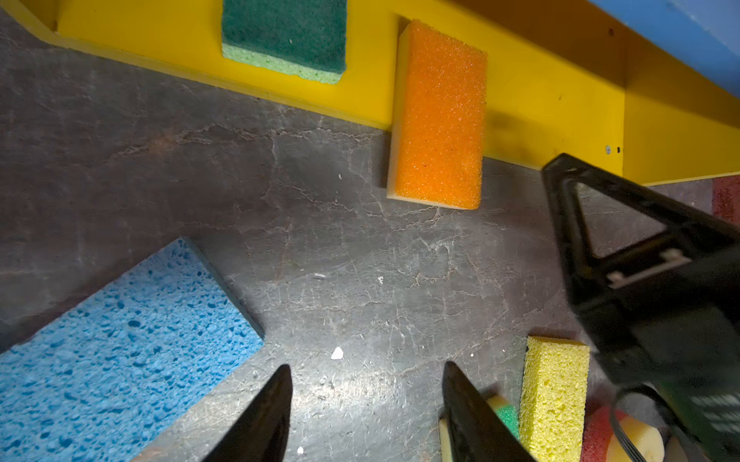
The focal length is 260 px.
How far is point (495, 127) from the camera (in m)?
0.233
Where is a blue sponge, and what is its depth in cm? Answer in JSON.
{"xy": [116, 368], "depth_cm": 13.3}
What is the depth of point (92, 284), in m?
0.141
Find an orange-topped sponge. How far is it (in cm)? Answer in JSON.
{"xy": [440, 71], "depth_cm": 19.0}
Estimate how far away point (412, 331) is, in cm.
21.2
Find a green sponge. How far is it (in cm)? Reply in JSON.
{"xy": [283, 35], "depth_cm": 15.2}
